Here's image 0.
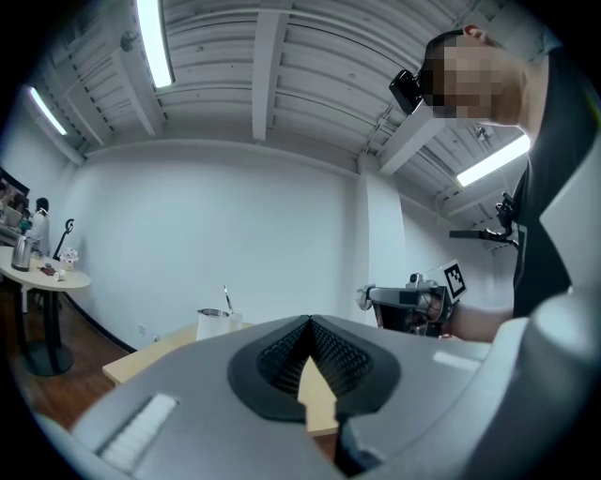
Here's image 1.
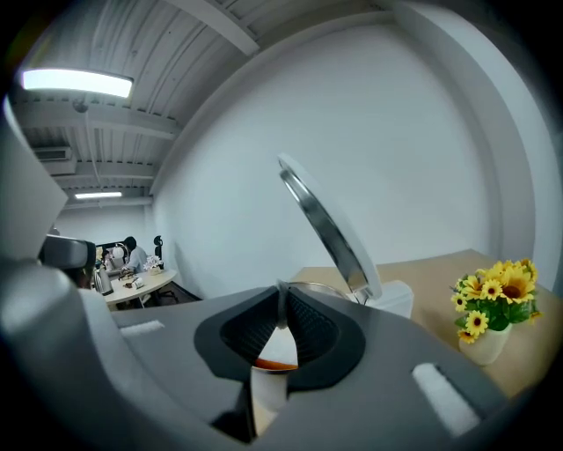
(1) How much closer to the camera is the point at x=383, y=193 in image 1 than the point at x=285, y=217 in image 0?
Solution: 0.8m.
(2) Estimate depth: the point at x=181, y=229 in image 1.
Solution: Around 1.6m.
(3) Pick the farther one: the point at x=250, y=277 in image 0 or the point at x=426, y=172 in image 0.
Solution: The point at x=426, y=172 in image 0.
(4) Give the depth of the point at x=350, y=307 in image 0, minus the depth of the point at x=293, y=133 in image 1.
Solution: 0.5m.
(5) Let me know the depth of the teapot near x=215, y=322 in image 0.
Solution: Around 0.4m.
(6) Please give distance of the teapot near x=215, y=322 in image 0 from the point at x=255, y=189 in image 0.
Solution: Around 1.2m.
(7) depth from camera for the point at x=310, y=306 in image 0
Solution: Around 1.1m.
